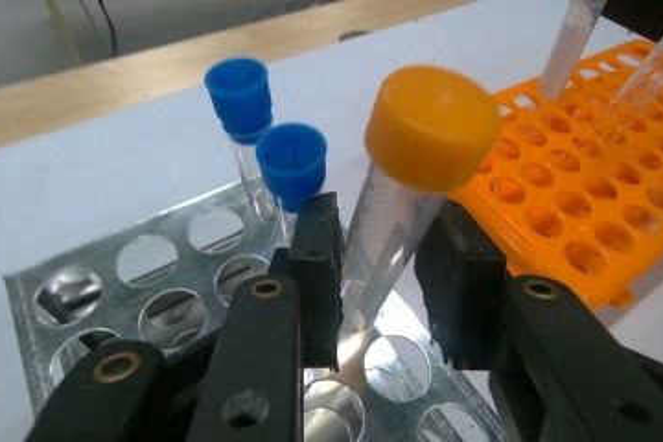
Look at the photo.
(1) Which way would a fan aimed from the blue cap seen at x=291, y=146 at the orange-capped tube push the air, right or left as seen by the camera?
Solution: right
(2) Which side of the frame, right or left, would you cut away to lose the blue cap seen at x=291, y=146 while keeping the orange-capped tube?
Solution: left
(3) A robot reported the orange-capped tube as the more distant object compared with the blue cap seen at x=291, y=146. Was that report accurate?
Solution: no
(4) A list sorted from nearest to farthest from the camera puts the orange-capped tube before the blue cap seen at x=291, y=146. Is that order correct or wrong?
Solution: correct
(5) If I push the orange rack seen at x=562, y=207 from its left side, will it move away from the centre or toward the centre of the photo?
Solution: away from the centre
